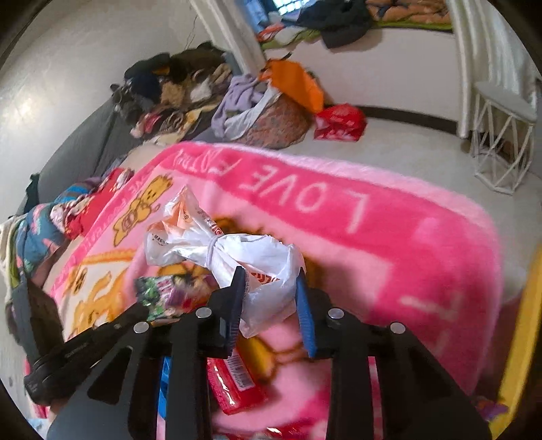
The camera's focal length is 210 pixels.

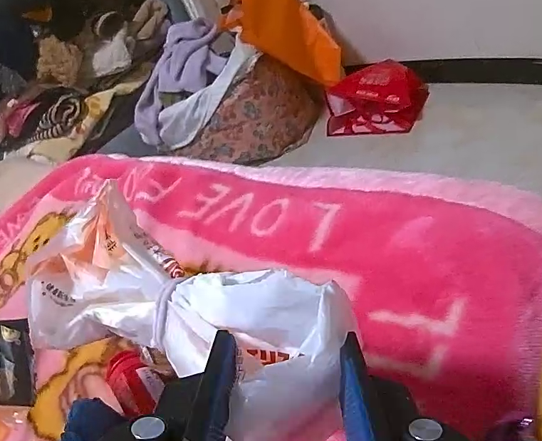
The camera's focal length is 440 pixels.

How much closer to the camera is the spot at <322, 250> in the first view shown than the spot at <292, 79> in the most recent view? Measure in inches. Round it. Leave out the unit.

52

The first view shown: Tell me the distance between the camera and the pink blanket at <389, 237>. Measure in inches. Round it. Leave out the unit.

6

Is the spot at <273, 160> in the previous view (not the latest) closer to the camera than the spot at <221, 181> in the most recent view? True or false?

true

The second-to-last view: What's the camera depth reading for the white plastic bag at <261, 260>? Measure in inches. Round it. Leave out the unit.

5

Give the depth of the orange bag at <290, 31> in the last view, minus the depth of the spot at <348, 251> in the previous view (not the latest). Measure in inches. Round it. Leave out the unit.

49

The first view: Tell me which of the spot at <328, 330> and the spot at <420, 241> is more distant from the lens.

spot at <420, 241>

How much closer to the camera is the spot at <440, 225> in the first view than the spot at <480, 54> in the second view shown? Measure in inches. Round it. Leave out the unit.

46

